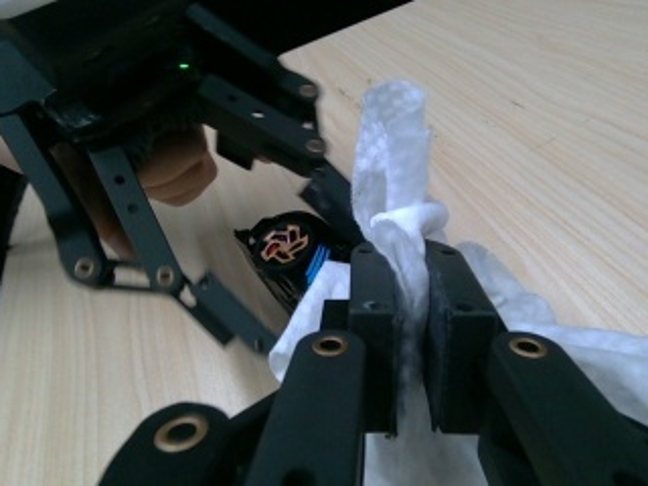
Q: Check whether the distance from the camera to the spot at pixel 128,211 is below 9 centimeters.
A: no
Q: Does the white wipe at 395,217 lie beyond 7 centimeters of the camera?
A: yes
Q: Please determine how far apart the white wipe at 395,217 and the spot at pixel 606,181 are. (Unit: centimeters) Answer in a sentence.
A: Between the white wipe at 395,217 and the spot at pixel 606,181, the distance is 17.6 centimeters.
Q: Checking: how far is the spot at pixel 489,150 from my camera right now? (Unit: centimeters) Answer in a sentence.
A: The distance from the camera to the spot at pixel 489,150 is 25.3 centimeters.
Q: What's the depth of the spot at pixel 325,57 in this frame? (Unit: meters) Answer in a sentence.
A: The spot at pixel 325,57 appears at a camera distance of 0.401 meters.
